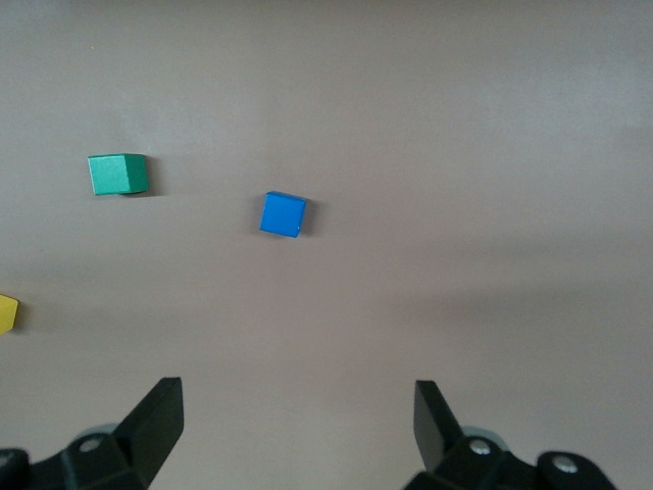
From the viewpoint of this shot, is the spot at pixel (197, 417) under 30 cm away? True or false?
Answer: false
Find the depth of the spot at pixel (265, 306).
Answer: I'd say 58.1 cm.
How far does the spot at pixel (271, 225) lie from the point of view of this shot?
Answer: I'd estimate 50.8 cm.
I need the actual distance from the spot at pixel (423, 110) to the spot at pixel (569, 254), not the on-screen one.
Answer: I'd say 28.9 cm.
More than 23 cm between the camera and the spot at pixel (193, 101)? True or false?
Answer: true
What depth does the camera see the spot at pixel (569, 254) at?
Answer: Its depth is about 55.3 cm.
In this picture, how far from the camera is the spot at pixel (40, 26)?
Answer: Looks like 51.5 cm.
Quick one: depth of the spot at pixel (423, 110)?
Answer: Its depth is about 52.2 cm.
